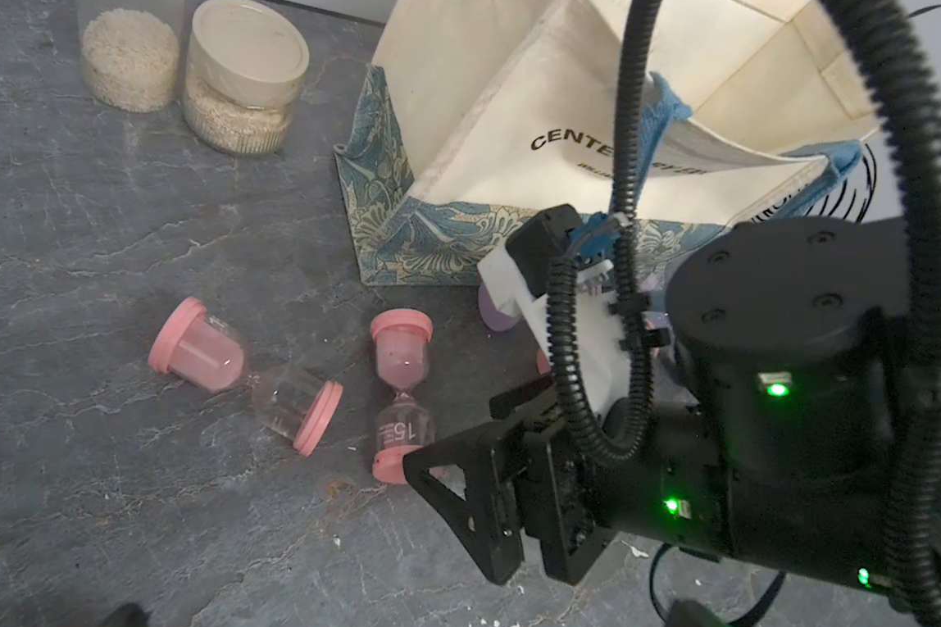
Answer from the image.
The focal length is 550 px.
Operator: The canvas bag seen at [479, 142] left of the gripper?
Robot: Nope
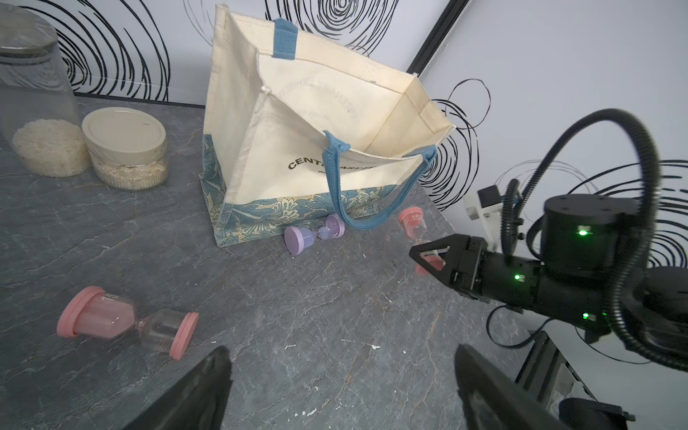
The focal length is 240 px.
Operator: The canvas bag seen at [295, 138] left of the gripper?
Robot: Yep
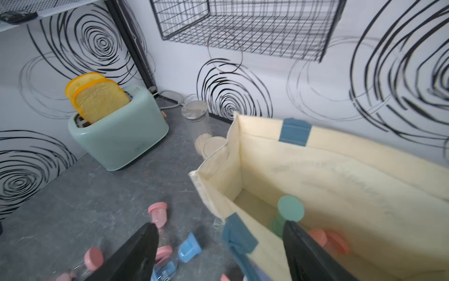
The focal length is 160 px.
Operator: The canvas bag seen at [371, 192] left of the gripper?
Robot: Nope
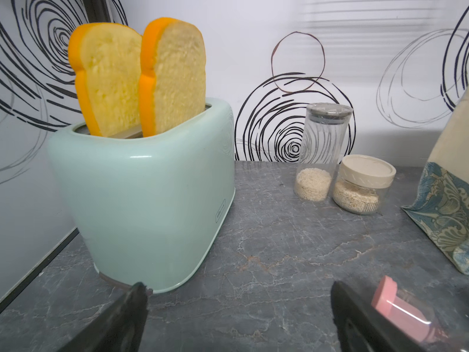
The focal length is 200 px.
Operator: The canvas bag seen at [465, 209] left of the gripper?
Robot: Nope
